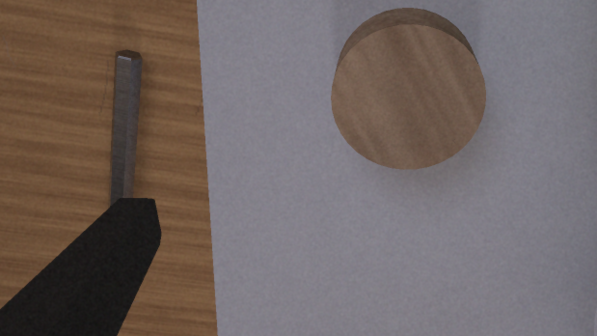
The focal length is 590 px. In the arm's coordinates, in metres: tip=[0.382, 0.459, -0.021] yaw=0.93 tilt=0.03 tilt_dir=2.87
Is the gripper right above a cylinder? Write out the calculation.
Cylinder: at (407, 90)
Where the gripper would land: (413, 94)
Error right in the image ≈ -0.001 m
Error up in the image ≈ 0.002 m
Image right, in the arm's axes = (cos(yaw), sin(yaw)) = (cos(0.93), sin(0.93)) = (0.598, 0.802)
Image up, in the arm's axes = (-sin(yaw), cos(yaw)) = (-0.802, 0.598)
Move = error right × image right + error up × image up = -0.001 × (0.598, 0.802) + 0.002 × (-0.802, 0.598) = (-0.002, 0.000) m
Target = tip + move = (0.382, 0.459) + (-0.002, 0.000) = (0.380, 0.459) m
Length of the move = √((-0.002)² + 0.000²) = 0.002 m
Lined up (within 0.02 m)? 0.002 < 0.02, so yes
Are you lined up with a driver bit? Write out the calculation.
Driver bit: at (124, 124)
Where the gripper would land: (413, 94)
Error right in the image ≈ -0.098 m
Error up in the image ≈ -0.019 m
Image right, in the arm's axes = (cos(yaw), sin(yaw)) = (cos(0.93), sin(0.93)) = (0.598, 0.802)
Image up, in the arm's axes = (-sin(yaw), cos(yaw)) = (-0.802, 0.598)
Move = error right × image right + error up × image up = -0.098 × (0.598, 0.802) + (-0.019) × (-0.802, 0.598) = (-0.043, -0.090) m
Target = tip + move = (0.382, 0.459) + (-0.043, -0.090) = (0.339, 0.369) m
Length of the move = √((-0.043)² + (-0.090)²) = 0.100 m
Lined up (within 0.02 m)? 0.100 ≥ 0.02, so no
